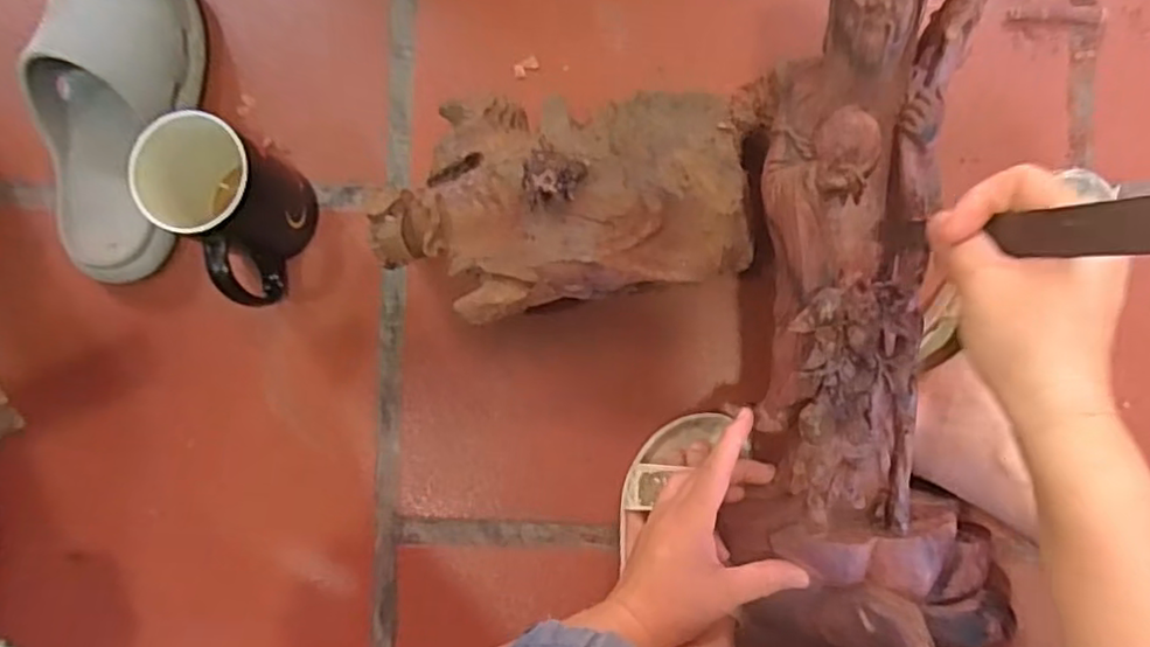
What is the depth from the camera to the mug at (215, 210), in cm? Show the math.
Edges: (135, 141), (288, 294)
Physical span across the view ≈ 15.4 cm
Span in the image = √((288 - 135)² + (294 - 141)²) = 216 px
Focal length ≈ 760 px
Depth = focal length × physical span / span in the image = 760 × 15.4 / 216 = 54.2 cm
